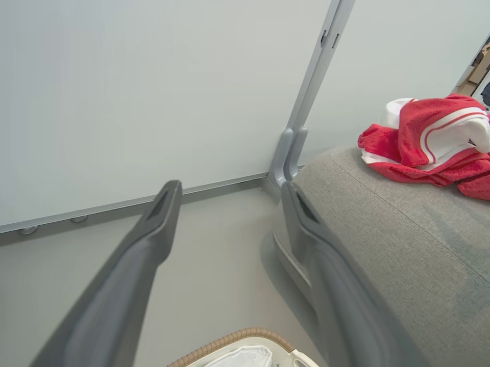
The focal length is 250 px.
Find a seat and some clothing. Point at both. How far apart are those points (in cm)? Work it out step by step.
Seat: pixel (449, 250), depth ≈ 30.2 cm
Clothing: pixel (440, 144), depth ≈ 34.9 cm
Offset in the image plane ≈ 14.3 cm
Depth offset = 34.9 - 30.2 = 4.7 cm
Distance = √(offset in the image plane² + depth offset²) = √(14.3² + 4.7²) = 15.1 cm
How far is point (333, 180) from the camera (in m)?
0.423
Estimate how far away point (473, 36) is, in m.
0.972
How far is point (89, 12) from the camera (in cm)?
35.3
